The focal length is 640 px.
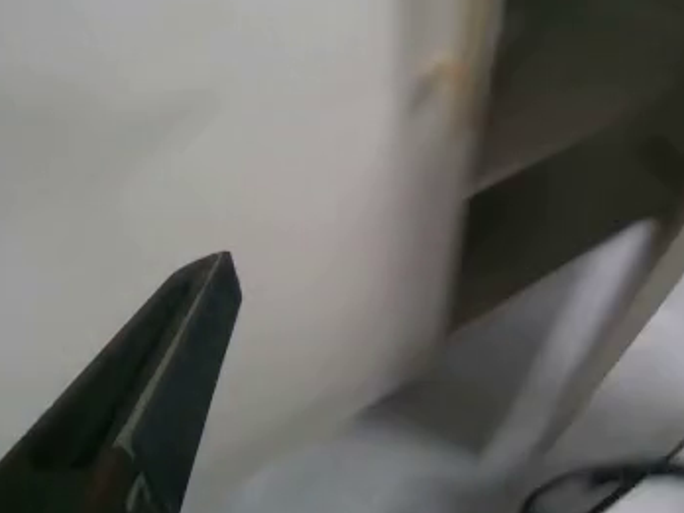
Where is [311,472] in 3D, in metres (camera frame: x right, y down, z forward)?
(-0.038, 0.275, 0.810)

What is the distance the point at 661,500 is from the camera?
0.548m

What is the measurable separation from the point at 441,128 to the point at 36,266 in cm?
25.4

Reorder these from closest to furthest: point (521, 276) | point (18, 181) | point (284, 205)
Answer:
point (18, 181) → point (284, 205) → point (521, 276)

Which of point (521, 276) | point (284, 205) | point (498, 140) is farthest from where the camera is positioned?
point (521, 276)

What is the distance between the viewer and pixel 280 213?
15.93 inches

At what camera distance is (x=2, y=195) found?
0.295 m

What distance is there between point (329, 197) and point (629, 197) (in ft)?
1.908

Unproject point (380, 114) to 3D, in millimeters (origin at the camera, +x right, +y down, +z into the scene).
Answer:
(24, -84, 389)

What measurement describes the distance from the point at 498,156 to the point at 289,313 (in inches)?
8.96

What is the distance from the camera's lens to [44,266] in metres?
0.336

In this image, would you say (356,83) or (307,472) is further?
(307,472)

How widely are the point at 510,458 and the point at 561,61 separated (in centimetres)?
49.6

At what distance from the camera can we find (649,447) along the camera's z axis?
80.9cm

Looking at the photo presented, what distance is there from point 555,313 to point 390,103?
2.063ft

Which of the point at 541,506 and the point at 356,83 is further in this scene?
the point at 541,506

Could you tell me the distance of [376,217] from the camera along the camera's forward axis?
0.468 metres

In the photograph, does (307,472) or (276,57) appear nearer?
(276,57)

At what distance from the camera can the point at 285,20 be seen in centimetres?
30.7

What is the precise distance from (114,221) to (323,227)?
0.144 metres

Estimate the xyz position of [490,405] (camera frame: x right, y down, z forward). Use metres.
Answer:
(0.202, 0.204, 0.851)

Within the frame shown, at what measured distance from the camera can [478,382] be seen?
0.868 meters

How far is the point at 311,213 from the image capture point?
1.385 feet
